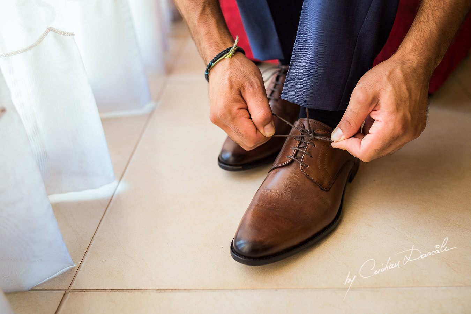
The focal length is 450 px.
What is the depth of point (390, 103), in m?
0.55
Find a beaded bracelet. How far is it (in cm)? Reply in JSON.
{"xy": [222, 56], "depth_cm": 65.8}
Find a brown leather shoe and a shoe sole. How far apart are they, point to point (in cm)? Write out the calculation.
Brown leather shoe: pixel (296, 198), depth ~ 63.1 cm
Shoe sole: pixel (301, 244), depth ~ 60.9 cm
Offset in the image plane ~ 6.0 cm
Depth offset = 63.1 - 60.9 = 2.2 cm
Straight-line distance = sqrt(offset in the image plane**2 + depth offset**2) = sqrt(6.0**2 + 2.2**2) = 6.4 cm
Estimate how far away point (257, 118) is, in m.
0.61
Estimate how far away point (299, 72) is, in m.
0.61
